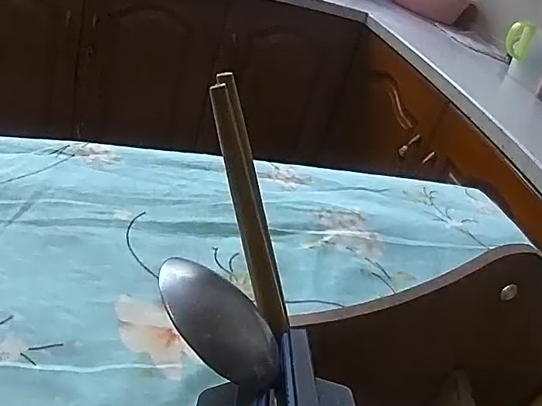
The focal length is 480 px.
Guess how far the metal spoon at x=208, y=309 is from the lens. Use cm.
9.3
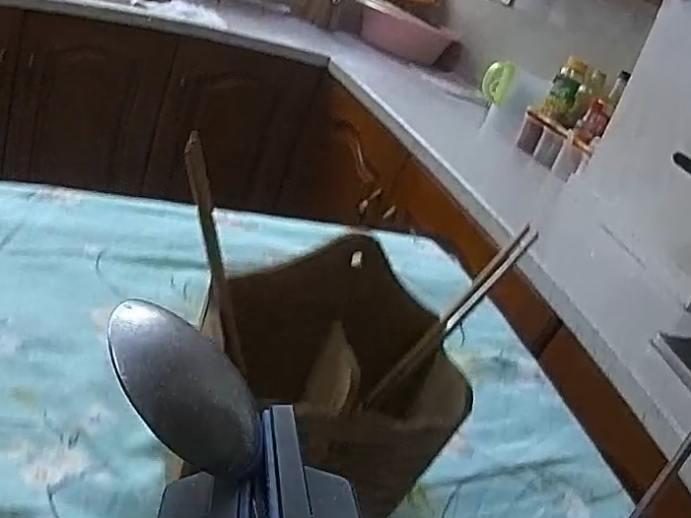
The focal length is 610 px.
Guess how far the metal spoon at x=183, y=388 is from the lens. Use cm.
9.4
